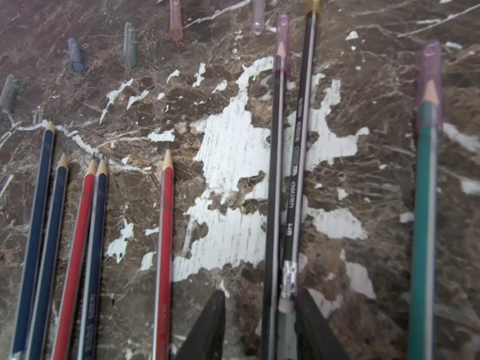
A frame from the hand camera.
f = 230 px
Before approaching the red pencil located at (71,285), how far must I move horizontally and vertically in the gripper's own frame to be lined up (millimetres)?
left by 109 / down by 25
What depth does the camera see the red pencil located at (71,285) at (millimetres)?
131
